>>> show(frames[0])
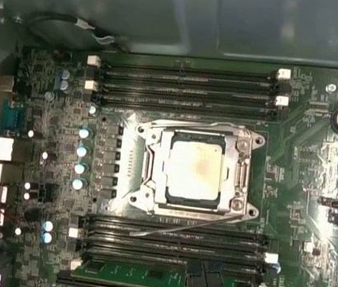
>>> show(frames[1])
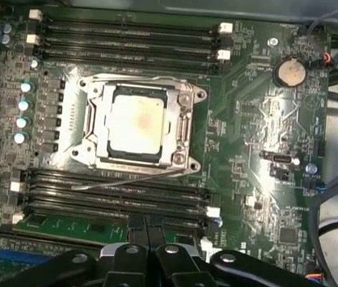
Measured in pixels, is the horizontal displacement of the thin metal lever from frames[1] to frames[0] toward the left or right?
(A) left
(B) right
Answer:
(B) right
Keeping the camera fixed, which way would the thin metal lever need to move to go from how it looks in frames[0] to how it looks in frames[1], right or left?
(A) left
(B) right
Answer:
(A) left
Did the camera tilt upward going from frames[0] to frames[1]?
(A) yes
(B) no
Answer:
(B) no
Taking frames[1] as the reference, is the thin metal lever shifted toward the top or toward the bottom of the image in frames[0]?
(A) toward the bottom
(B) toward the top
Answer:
(A) toward the bottom
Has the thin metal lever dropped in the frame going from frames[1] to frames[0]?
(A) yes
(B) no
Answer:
(A) yes
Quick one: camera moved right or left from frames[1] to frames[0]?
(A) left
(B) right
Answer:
(A) left
